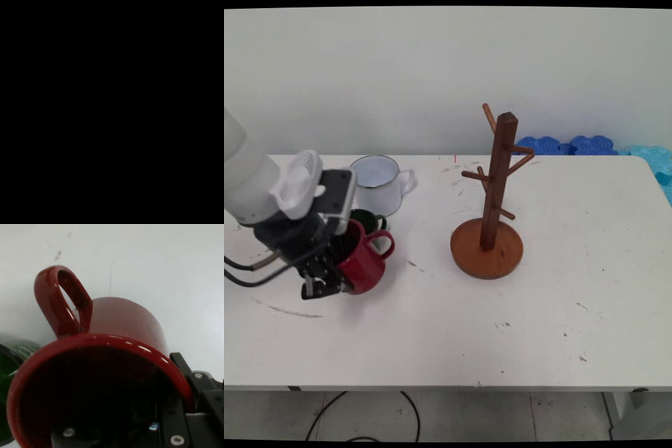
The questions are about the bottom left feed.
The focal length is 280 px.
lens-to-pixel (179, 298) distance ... 30cm
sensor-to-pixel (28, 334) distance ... 32cm
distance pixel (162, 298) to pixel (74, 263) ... 10cm
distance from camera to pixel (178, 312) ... 30cm
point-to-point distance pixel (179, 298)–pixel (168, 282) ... 2cm
